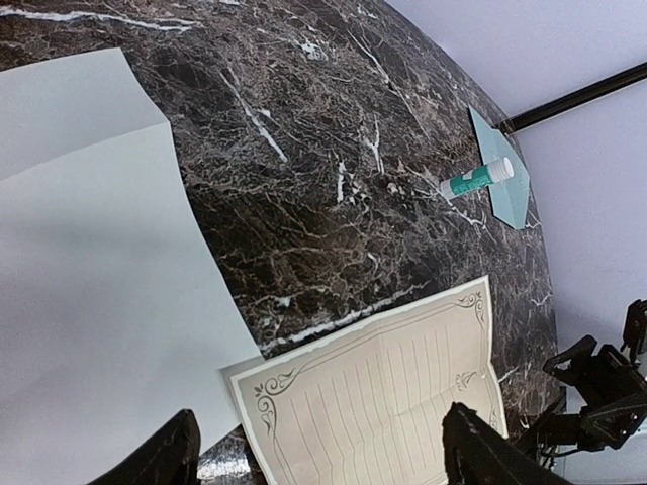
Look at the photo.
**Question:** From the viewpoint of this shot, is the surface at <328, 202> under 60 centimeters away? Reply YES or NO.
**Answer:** YES

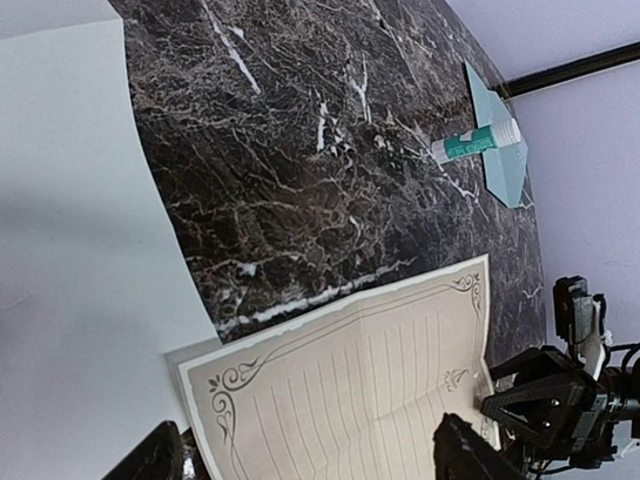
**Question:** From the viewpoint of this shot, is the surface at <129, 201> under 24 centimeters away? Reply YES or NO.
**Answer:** YES

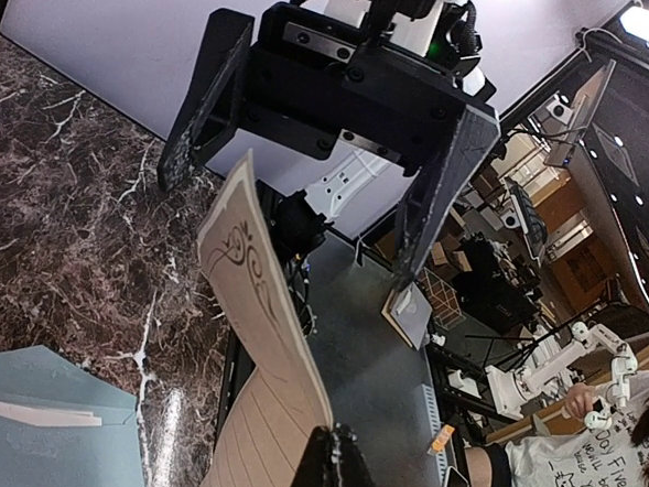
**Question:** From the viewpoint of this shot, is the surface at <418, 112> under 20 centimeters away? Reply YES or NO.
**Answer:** YES

